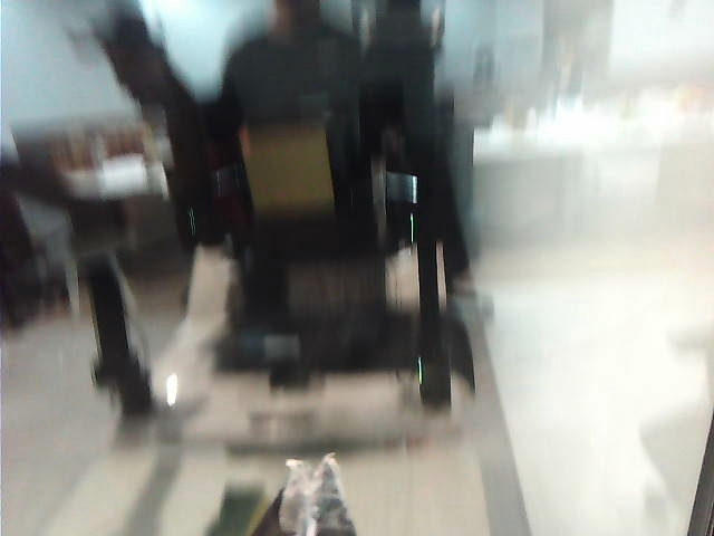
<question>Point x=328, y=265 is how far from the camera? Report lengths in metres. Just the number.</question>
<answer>1.420</answer>
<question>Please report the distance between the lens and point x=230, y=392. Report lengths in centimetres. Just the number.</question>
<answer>109.7</answer>
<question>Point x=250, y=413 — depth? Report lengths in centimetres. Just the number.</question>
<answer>103.2</answer>
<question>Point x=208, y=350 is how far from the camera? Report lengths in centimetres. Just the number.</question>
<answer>123.5</answer>
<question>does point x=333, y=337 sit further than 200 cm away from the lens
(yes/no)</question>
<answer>No.</answer>
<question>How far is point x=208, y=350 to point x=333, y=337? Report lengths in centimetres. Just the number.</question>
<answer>32.2</answer>
